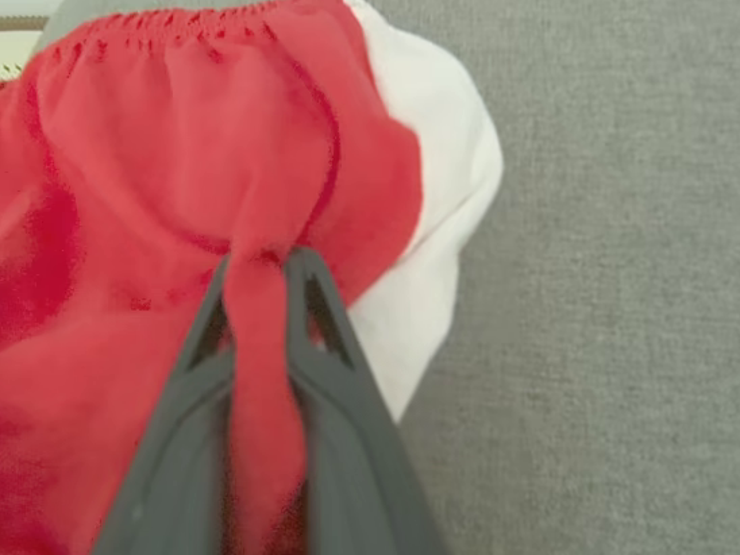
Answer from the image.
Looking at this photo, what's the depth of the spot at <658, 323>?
5.9 in

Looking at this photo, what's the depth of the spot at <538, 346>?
5.9 in

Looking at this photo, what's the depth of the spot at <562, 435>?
5.6 in

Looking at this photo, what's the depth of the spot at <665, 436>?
5.5 in

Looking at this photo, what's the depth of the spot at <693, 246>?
6.2 in

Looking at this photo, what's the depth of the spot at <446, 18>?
7.8 in

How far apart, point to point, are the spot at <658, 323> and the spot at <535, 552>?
2.1 in

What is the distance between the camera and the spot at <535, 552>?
5.2 in

